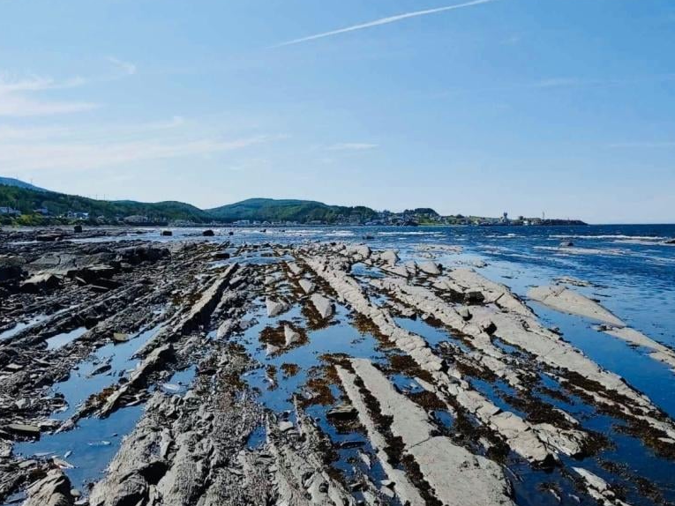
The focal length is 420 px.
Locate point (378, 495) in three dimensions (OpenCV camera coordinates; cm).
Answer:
(98, 582, 975)

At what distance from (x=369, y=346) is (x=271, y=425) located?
370 inches

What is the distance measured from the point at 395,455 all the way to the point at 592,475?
5178 mm

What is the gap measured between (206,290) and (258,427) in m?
24.4

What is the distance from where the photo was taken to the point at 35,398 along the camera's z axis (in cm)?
1556

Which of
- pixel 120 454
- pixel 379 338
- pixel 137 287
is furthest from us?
pixel 137 287

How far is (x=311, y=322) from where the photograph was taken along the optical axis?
2707 centimetres

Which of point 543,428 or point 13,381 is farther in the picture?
point 13,381

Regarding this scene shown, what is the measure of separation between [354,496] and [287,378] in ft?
27.1

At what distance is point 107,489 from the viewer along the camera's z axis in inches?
389

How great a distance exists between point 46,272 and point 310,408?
33.7 metres

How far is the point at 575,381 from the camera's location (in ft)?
54.8

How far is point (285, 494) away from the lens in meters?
9.81

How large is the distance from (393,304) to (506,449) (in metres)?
20.3

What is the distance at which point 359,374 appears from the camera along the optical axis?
17468 millimetres

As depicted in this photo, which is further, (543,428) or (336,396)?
(336,396)

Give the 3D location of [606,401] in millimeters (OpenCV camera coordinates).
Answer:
(9967, 5530, 14754)

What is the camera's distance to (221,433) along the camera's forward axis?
505 inches

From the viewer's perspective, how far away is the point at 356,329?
83.1ft

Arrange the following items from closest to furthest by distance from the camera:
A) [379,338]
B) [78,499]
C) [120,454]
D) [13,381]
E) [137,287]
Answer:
[78,499], [120,454], [13,381], [379,338], [137,287]

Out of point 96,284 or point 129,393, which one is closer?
point 129,393

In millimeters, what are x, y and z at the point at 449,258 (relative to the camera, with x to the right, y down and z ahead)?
(18162, 1092, 66752)

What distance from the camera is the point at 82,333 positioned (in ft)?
78.5
